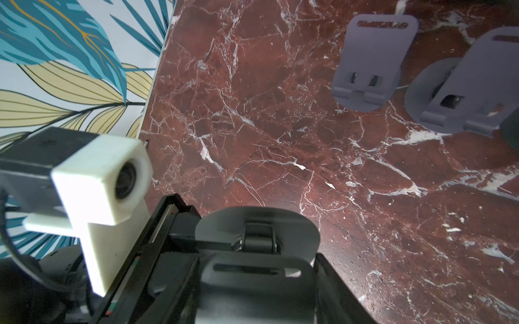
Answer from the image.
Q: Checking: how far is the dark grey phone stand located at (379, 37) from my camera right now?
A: Close to 18.0 centimeters.
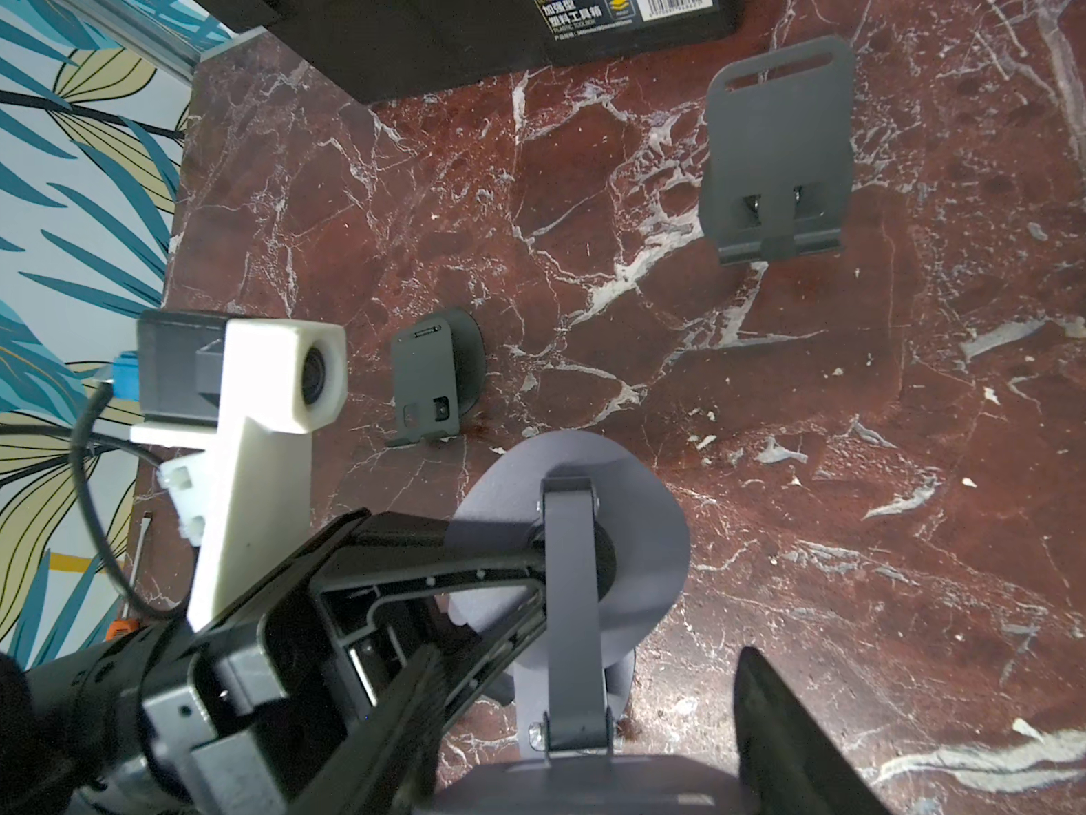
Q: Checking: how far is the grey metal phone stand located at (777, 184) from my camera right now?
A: Close to 22.3 centimeters.
